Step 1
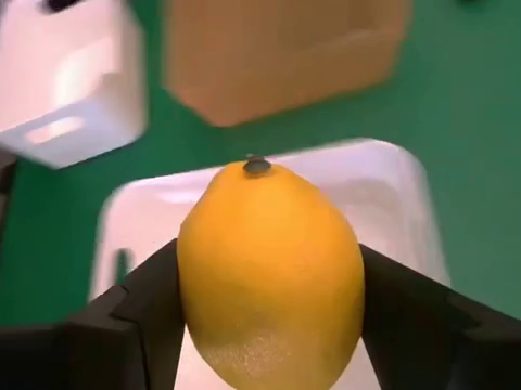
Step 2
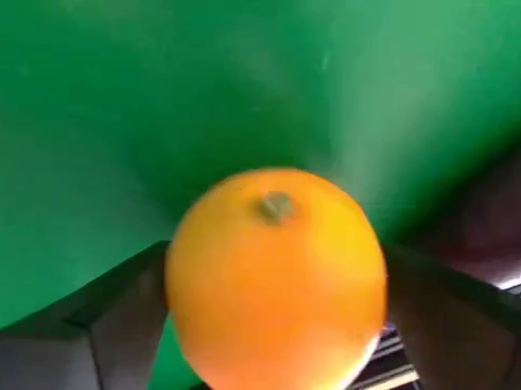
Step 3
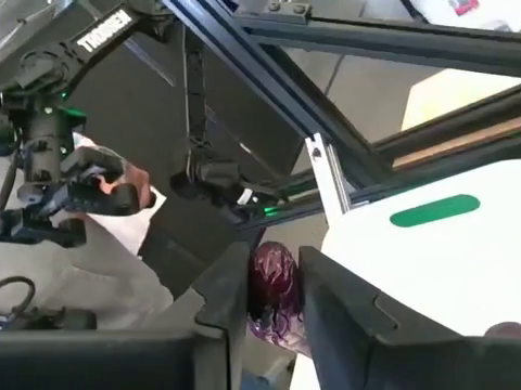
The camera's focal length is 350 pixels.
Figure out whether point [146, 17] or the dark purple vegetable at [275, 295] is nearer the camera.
dark purple vegetable at [275, 295]
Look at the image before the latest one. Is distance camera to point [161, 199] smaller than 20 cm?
Yes.
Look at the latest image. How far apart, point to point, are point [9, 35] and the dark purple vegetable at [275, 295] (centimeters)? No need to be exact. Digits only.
444
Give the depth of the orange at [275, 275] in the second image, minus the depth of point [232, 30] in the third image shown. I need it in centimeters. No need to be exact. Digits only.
-22
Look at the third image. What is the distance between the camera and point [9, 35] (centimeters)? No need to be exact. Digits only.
338
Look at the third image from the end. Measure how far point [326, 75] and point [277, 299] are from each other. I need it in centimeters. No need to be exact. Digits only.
24
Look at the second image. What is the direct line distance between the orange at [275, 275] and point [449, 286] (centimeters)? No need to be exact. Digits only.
4
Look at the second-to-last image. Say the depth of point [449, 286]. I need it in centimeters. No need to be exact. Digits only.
8
